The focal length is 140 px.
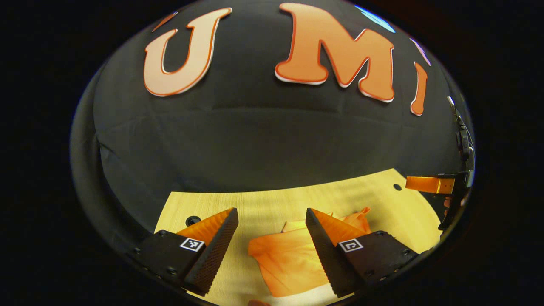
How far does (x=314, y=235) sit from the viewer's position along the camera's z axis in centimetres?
10.2

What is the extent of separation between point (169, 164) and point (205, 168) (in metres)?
0.132

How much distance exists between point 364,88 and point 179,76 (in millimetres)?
489

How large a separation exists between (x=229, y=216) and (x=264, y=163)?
0.929 ft

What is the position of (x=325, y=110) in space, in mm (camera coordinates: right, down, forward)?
(140, -134, 320)

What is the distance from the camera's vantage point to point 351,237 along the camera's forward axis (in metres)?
0.071

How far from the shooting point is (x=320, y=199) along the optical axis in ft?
1.458

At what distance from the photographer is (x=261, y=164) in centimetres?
40.1

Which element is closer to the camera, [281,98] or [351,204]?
[281,98]

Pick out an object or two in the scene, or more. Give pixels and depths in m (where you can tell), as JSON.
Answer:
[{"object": "plain orange shirt", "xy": [289, 259]}, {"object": "pale yellow wood-grain table", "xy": [263, 208], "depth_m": 0.415}]

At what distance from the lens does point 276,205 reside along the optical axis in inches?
16.84

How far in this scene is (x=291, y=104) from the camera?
303 millimetres

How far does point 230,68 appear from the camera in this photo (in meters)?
0.230

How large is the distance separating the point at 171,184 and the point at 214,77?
17.66 inches

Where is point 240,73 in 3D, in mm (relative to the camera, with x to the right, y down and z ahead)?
(-68, -204, 242)

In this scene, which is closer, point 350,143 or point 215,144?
point 215,144

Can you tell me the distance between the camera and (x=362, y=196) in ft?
1.424

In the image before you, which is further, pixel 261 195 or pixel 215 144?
pixel 261 195
